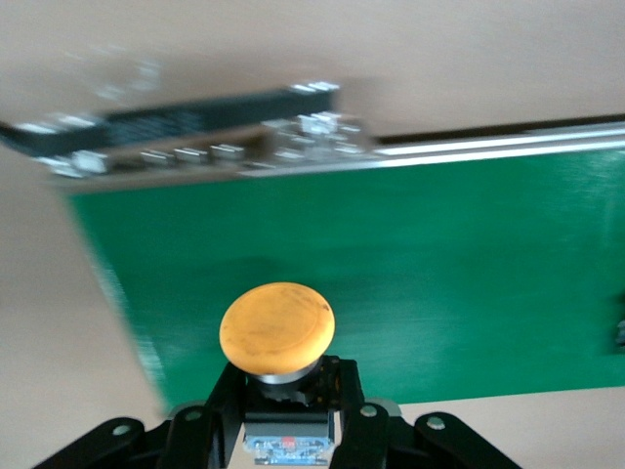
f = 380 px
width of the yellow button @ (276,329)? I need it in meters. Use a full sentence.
The width across the yellow button @ (276,329) works out to 0.039 meters.
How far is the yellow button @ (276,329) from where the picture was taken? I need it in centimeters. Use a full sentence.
In this image, the depth of the yellow button @ (276,329) is roughly 12.5 centimeters.
